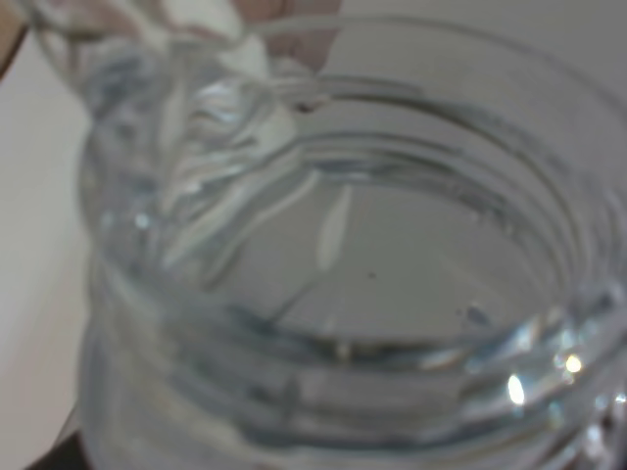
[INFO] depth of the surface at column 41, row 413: 38.4 cm.
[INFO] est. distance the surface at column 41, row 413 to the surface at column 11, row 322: 6.8 cm.
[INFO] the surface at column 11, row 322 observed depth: 35.6 cm.
